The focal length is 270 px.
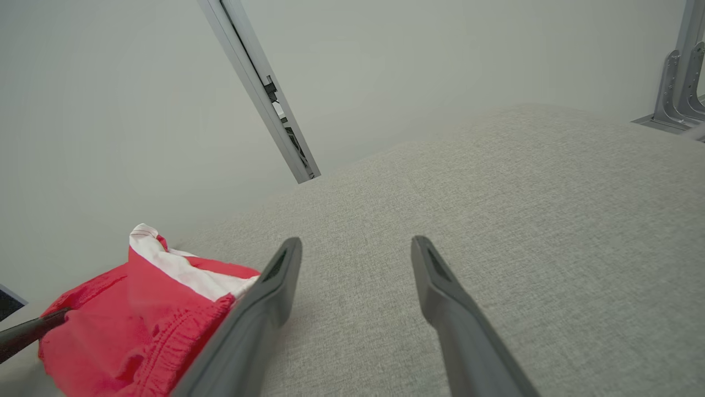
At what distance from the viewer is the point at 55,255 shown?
68.3 centimetres

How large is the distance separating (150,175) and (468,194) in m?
0.69

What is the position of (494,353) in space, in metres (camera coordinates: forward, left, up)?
(0.066, -0.035, -0.038)

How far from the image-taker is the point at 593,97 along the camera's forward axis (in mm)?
660

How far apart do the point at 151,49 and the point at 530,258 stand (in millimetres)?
687

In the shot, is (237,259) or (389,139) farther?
(389,139)

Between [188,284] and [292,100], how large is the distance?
478 mm

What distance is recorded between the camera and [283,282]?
83 mm

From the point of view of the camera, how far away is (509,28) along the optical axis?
569 mm

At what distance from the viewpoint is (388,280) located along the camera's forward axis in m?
0.20

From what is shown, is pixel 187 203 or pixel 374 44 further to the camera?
pixel 187 203

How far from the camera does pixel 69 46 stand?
0.49 metres

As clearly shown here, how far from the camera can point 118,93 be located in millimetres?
545

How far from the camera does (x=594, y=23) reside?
0.57 metres

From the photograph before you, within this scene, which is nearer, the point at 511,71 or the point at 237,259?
the point at 237,259

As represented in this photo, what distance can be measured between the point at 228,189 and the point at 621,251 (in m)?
0.69

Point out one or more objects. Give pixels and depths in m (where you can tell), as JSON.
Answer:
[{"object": "garment", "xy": [137, 326]}, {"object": "metal rail", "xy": [259, 93], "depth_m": 0.581}]

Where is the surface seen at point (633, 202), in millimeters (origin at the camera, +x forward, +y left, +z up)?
(185, -199, -3)
